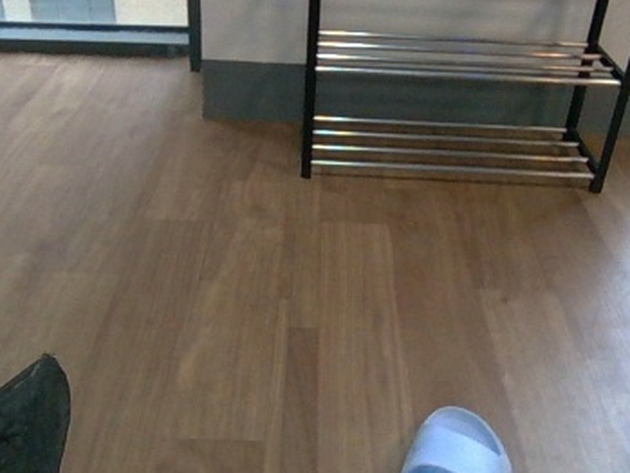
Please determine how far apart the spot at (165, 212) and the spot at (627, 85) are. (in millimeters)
Roughly 789 mm.
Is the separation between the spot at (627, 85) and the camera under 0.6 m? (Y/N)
N.
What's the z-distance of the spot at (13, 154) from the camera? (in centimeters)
Roughly 122.1 cm.
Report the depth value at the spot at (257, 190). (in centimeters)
Roughly 114.0 cm.
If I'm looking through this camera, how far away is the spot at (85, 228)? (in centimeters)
Roughly 103.4 cm.
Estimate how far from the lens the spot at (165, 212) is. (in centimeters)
Roughly 107.4 cm.
